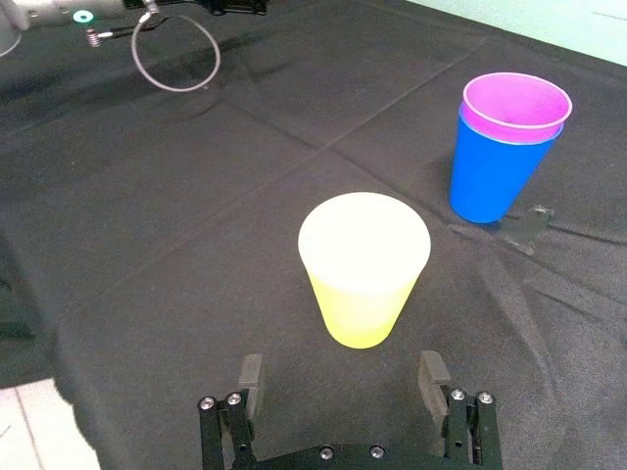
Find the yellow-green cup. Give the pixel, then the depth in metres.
(362, 271), 0.180 metres
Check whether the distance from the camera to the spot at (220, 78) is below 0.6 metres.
Yes.
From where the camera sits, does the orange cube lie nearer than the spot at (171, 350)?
Not in view.
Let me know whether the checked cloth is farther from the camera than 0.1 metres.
Not in this picture.
